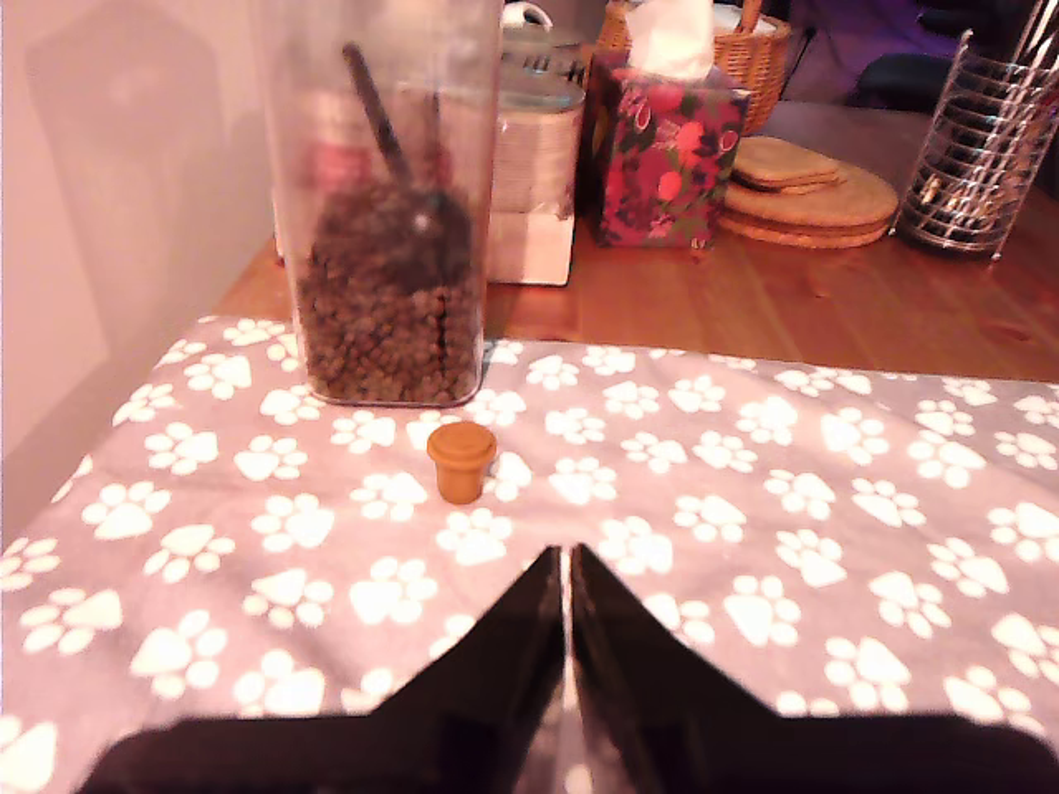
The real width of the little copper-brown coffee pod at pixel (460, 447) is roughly 2.3 cm.
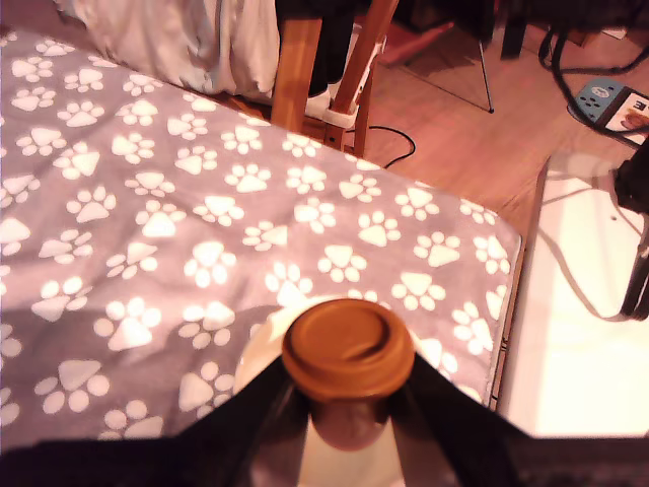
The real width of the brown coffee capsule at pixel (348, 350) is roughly 2.7 cm.
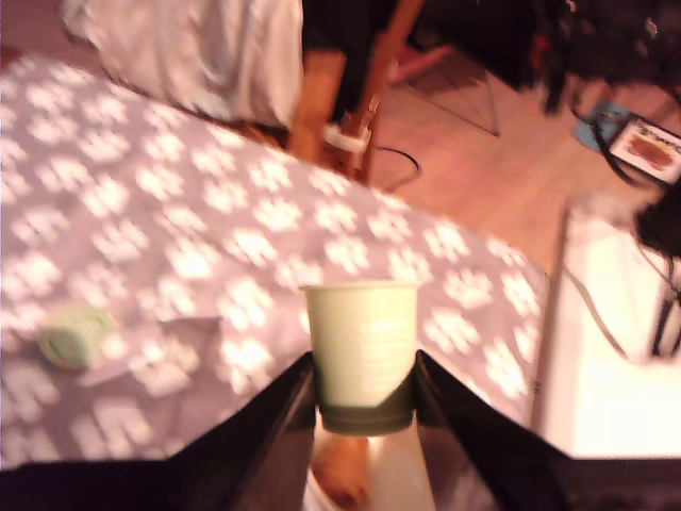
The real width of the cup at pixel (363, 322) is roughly 2.5 cm.
